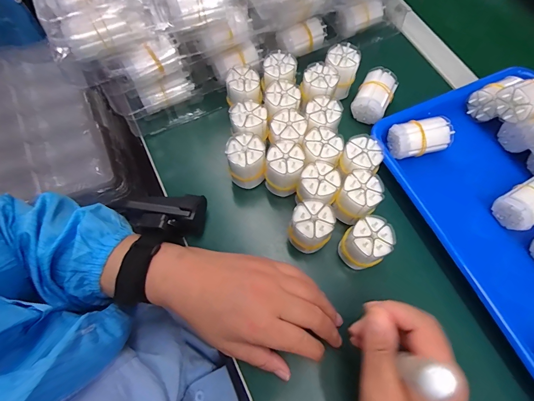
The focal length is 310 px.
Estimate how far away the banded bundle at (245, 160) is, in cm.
33.8
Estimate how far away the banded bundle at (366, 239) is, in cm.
30.3
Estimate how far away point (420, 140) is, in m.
0.338
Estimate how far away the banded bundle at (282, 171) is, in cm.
33.3
